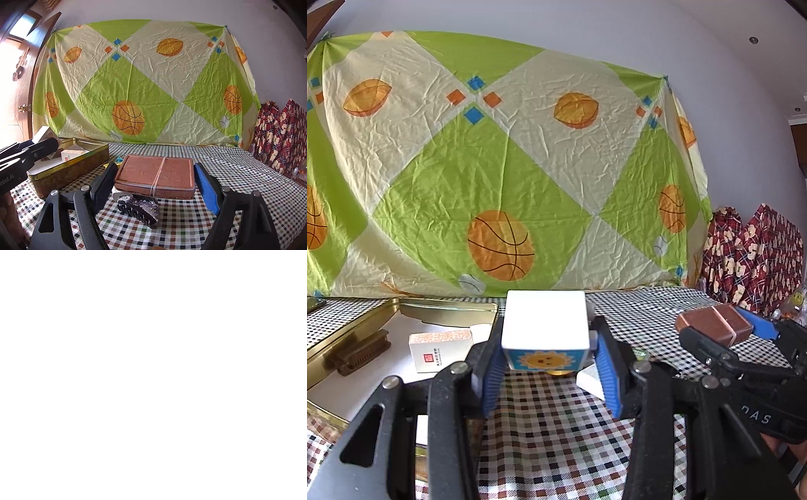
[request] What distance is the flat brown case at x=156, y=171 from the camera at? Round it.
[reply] Approximately 0.10 m
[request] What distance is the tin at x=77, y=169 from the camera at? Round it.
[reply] Approximately 0.23 m
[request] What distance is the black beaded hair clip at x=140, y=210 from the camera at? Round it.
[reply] Approximately 0.14 m
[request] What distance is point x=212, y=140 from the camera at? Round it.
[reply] Approximately 0.55 m
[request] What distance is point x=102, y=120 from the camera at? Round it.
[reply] Approximately 0.54 m
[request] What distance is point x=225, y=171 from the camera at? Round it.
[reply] Approximately 0.31 m
